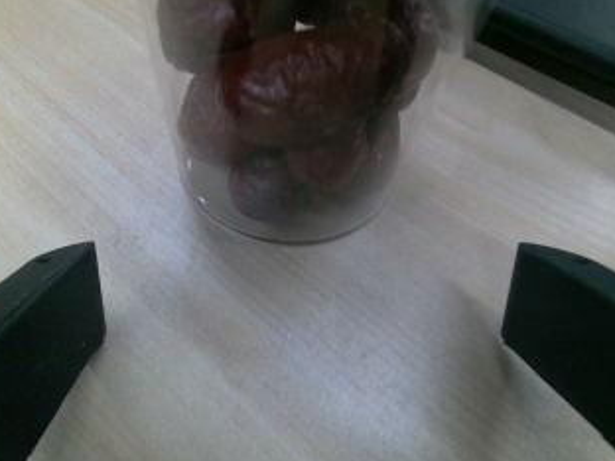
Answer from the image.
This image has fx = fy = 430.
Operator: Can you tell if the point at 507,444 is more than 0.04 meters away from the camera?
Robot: yes
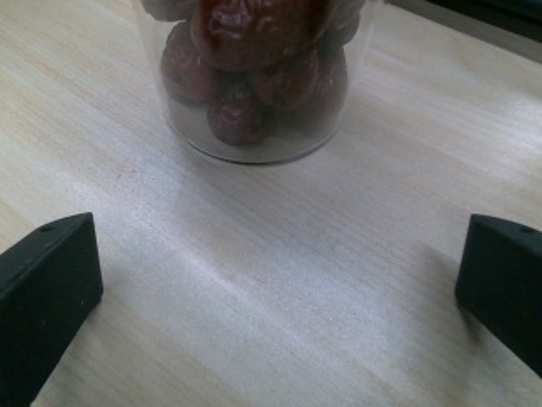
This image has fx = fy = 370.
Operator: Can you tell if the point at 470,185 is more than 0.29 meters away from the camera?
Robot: no
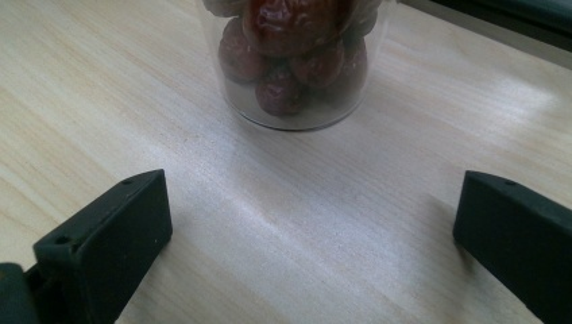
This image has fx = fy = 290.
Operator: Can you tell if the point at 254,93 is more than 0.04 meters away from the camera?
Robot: yes
